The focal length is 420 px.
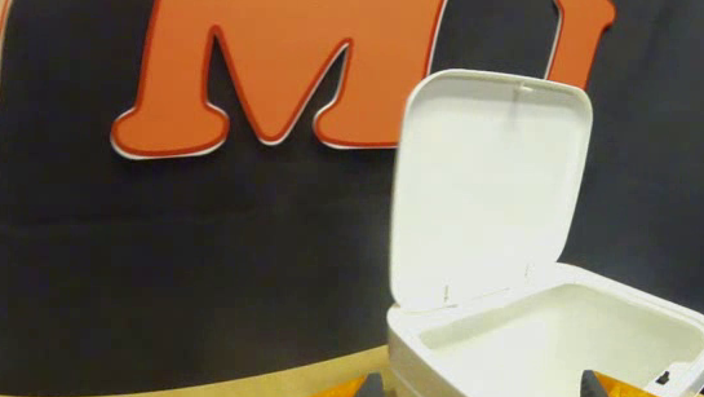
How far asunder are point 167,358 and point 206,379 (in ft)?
0.25

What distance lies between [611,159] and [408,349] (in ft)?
2.16

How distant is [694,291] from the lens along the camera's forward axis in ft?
2.48

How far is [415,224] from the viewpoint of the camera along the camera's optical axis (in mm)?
325

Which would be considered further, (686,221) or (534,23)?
(686,221)

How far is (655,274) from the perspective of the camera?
2.584 feet

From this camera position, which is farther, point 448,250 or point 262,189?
point 262,189

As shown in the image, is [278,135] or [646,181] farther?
[646,181]

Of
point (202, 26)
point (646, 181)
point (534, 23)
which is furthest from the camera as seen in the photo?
point (646, 181)

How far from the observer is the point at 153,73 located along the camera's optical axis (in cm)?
39.1

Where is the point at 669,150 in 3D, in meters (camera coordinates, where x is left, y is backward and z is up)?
(-0.700, -0.719, 0.130)

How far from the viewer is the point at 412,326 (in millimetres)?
312

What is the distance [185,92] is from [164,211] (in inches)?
5.84

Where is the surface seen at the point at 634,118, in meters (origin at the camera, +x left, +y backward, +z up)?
(-0.552, -0.669, 0.191)

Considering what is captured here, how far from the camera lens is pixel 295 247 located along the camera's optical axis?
0.53 m

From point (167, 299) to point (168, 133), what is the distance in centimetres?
22.1

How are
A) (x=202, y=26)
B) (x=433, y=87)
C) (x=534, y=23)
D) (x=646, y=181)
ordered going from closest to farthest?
1. (x=433, y=87)
2. (x=202, y=26)
3. (x=534, y=23)
4. (x=646, y=181)

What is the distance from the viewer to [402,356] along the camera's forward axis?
294 millimetres

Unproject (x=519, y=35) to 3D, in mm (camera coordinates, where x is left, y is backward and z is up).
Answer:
(-236, -541, 284)

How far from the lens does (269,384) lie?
571mm

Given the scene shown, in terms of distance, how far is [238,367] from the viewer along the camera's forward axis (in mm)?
542

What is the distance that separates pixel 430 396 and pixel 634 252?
76.7 cm

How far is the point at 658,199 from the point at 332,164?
0.74 meters
